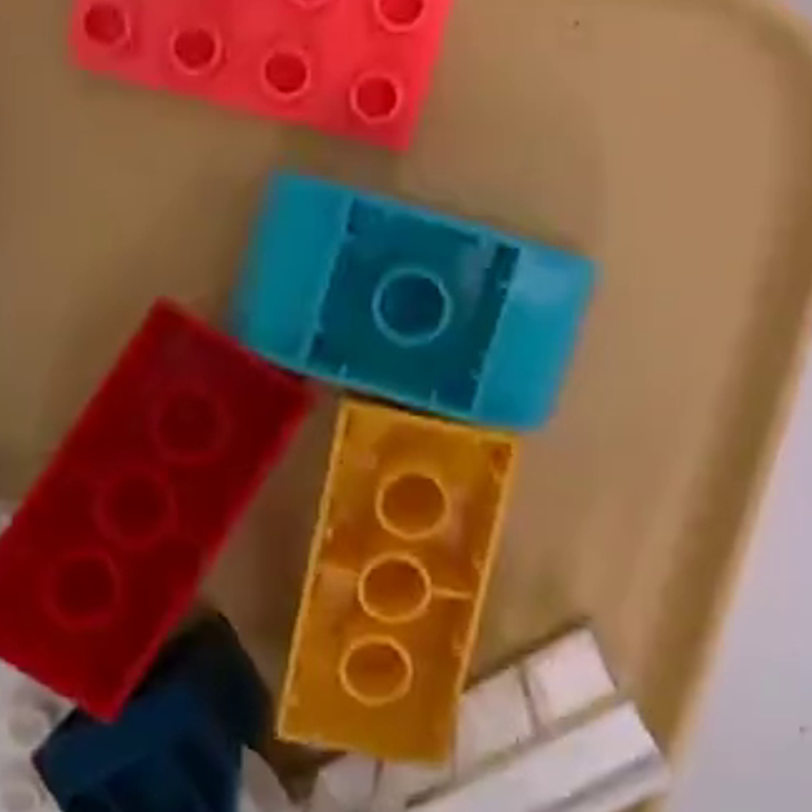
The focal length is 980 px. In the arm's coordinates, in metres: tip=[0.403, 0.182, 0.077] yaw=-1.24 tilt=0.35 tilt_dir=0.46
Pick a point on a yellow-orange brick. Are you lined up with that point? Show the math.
Yellow-orange brick: pixel (399, 582)
Spot straight below the gripper: (405, 491)
Gap right in the image: about -0.001 m
Gap up in the image: about -0.018 m
Image right, in the arm's axes = (cos(yaw), sin(yaw)) = (cos(-1.24), sin(-1.24)) = (0.325, -0.946)
Image up, in the arm's axes = (-sin(yaw), cos(yaw)) = (0.946, 0.325)
Move = gap right * image right + gap up * image up = -0.001 * (0.325, -0.946) + (-0.018) * (0.946, 0.325) = (-0.017, -0.005) m
Target = tip + move = (0.403, 0.182) + (-0.017, -0.005) = (0.386, 0.177) m
Length of the move = sqrt((-0.017)^2 + (-0.005)^2) = 0.018 m
Lined up (within 0.02 m)? 0.018 < 0.02, so yes
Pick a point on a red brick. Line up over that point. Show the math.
Red brick: pixel (264, 16)
Spot straight below the gripper: (405, 491)
Gap right in the image: about -0.025 m
Gap up in the image: about 0.085 m
Image right, in the arm's axes = (cos(yaw), sin(yaw)) = (cos(-1.24), sin(-1.24)) = (0.325, -0.946)
Image up, in the arm's axes = (-sin(yaw), cos(yaw)) = (0.946, 0.325)
Move = gap right * image right + gap up * image up = -0.025 * (0.325, -0.946) + 0.085 * (0.946, 0.325) = (0.072, 0.051) m
Target = tip + move = (0.403, 0.182) + (0.072, 0.051) = (0.475, 0.233) m
Length of the move = sqrt(0.072^2 + 0.051^2) = 0.088 m
Lined up to begin with (within 0.02 m)? 0.088 >= 0.02, so no
